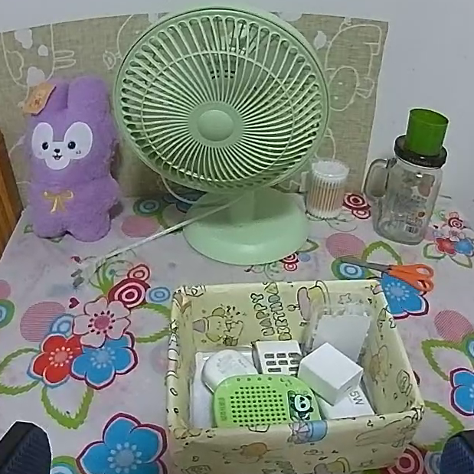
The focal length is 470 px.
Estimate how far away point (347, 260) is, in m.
0.616
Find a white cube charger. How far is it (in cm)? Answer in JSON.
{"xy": [328, 370], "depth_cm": 41.1}
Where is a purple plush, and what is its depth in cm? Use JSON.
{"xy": [73, 135], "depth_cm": 56.9}
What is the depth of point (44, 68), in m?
0.567
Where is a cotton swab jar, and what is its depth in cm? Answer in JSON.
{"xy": [328, 176], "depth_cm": 64.4}
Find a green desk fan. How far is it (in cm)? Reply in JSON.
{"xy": [221, 96], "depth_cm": 40.9}
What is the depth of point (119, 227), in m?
0.665
